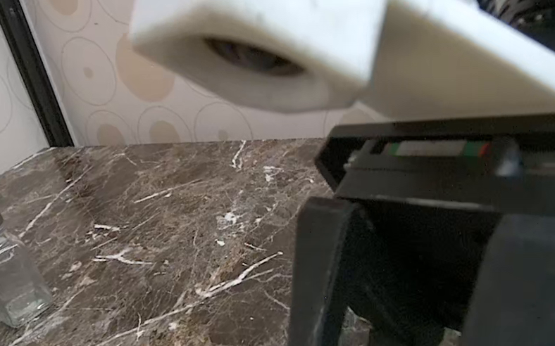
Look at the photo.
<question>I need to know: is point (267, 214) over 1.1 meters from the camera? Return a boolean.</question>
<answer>false</answer>
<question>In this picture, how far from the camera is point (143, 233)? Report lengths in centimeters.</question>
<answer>about 50.3 centimeters</answer>
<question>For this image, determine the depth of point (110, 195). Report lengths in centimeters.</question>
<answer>about 60.7 centimeters</answer>
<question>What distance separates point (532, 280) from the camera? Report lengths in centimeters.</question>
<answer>about 8.4 centimeters</answer>
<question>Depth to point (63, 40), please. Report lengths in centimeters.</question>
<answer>about 82.8 centimeters</answer>
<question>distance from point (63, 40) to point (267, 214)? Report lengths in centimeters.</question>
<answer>about 52.9 centimeters</answer>
